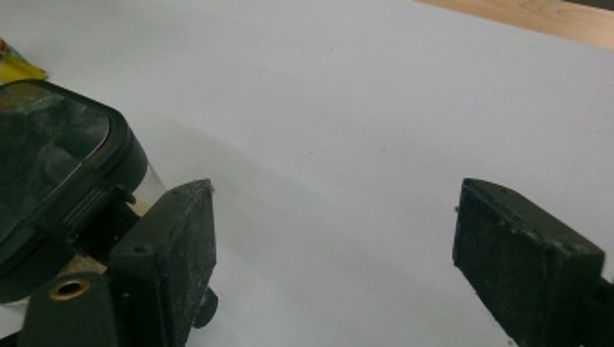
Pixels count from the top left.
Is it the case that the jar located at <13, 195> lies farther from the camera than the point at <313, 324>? Nope.
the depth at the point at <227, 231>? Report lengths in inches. Depth: 8 in.
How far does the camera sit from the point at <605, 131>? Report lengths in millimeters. Maybe 224 mm.
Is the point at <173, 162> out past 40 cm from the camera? Nope.
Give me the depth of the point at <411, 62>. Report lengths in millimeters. 278 mm.
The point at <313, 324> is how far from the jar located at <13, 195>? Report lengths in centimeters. About 12 cm, straight-line.
